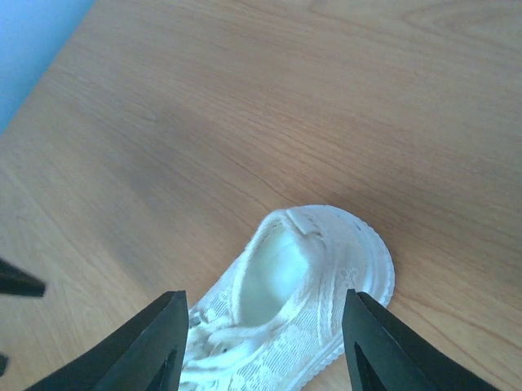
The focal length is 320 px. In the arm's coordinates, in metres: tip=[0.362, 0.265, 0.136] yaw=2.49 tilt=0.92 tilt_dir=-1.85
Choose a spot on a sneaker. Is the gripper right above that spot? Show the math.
Sneaker: at (265, 331)
Going straight down, the gripper lands at: (321, 313)
Offset right in the image ≈ -0.030 m
Offset up in the image ≈ -0.009 m
Image right, in the arm's axes = (cos(yaw), sin(yaw)) = (cos(2.49), sin(2.49)) = (-0.795, 0.606)
Image up, in the arm's axes = (-sin(yaw), cos(yaw)) = (-0.606, -0.795)
Move = offset right · image right + offset up · image up = -0.030 · (-0.795, 0.606) + (-0.009) · (-0.606, -0.795) = (0.029, -0.011) m
New position = tip + move = (0.362, 0.265) + (0.029, -0.011) = (0.391, 0.254) m
Distance to move = √(0.029² + (-0.011)²) = 0.031 m
Lined up (within 0.02 m)? 0.031 ≥ 0.02, so no
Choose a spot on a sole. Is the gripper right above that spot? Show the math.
Sole: at (379, 281)
Going straight down, the gripper lands at: (321, 313)
Offset right in the image ≈ 0.023 m
Offset up in the image ≈ 0.016 m
Image right, in the arm's axes = (cos(yaw), sin(yaw)) = (cos(2.49), sin(2.49)) = (-0.795, 0.606)
Image up, in the arm's axes = (-sin(yaw), cos(yaw)) = (-0.606, -0.795)
Move = offset right · image right + offset up · image up = 0.023 · (-0.795, 0.606) + 0.016 · (-0.606, -0.795) = (-0.028, 0.001) m
New position = tip + move = (0.362, 0.265) + (-0.028, 0.001) = (0.334, 0.266) m
Distance to move = √((-0.028)² + 0.001²) = 0.028 m
Lined up (within 0.02 m)? 0.028 ≥ 0.02, so no
